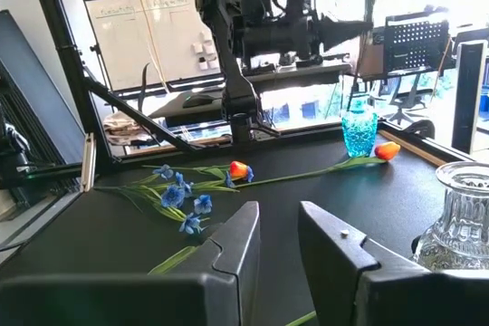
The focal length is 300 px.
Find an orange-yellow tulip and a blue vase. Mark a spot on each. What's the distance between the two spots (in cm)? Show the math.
Orange-yellow tulip: pixel (388, 148), depth ≈ 57.4 cm
Blue vase: pixel (359, 131), depth ≈ 59.2 cm
Gap in the image plane ≈ 6.2 cm
Depth gap = 59.2 − 57.4 = 1.8 cm
Distance = √(gap in the image plane² + depth gap²) = √(6.2² + 1.8²) = 6.5 cm
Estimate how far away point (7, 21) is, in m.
2.650
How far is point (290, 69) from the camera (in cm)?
110.4
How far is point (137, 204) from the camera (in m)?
0.553
